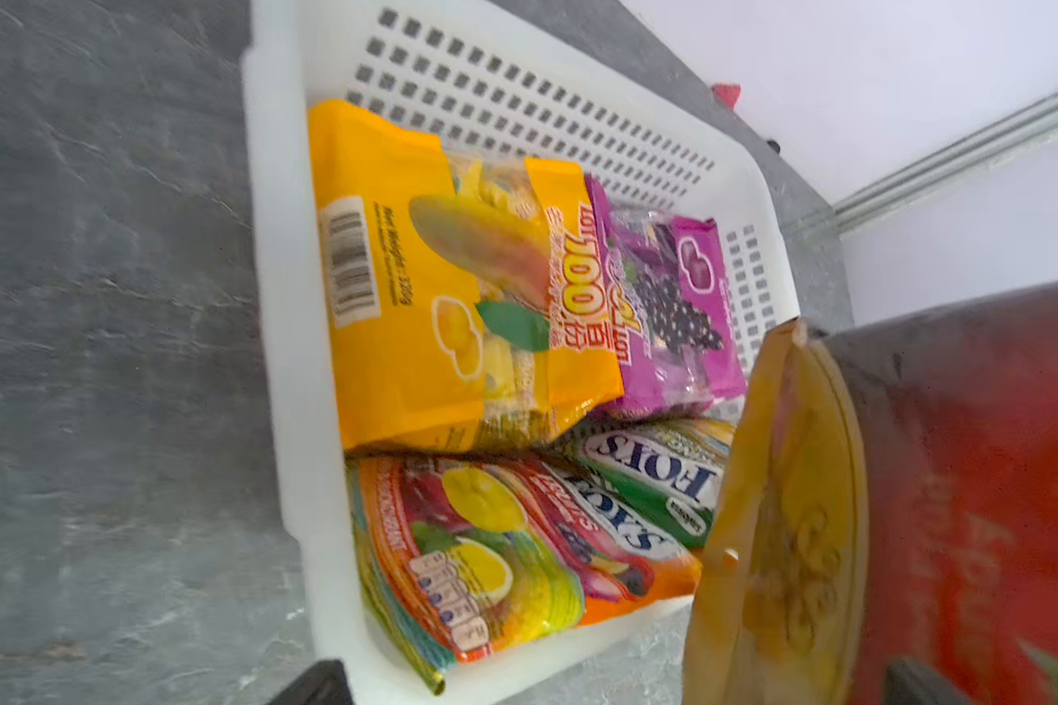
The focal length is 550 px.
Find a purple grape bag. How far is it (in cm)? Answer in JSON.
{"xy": [669, 303], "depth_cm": 37.2}
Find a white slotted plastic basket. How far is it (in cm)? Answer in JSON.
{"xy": [367, 31], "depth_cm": 22.8}
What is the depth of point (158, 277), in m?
0.23
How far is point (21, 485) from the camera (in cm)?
18.7
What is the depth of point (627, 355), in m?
0.31
